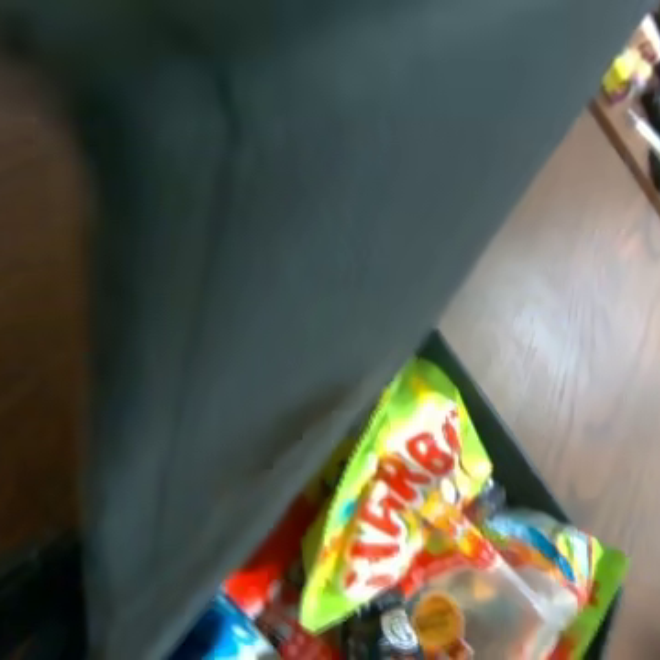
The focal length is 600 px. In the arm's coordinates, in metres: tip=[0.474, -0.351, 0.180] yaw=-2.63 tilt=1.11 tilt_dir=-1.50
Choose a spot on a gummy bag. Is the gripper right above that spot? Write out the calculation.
Gummy bag: pixel (417, 473)
Spot straight below the gripper: (68, 595)
Offset right in the image ≈ 0.099 m
Offset up in the image ≈ 0.046 m
Image right, in the arm's axes = (cos(yaw), sin(yaw)) = (cos(-2.63), sin(-2.63)) = (-0.872, -0.490)
Image up, in the arm's axes = (-sin(yaw), cos(yaw)) = (0.490, -0.872)
Move = offset right × image right + offset up × image up = 0.099 × (-0.872, -0.490) + 0.046 × (0.490, -0.872) = (-0.064, -0.089) m
Goal = tip + move = (0.474, -0.351) + (-0.064, -0.089) = (0.410, -0.440) m
Length of the move = √((-0.064)² + (-0.089)²) = 0.110 m
Lined up (within 0.02 m)? 0.110 ≥ 0.02, so no
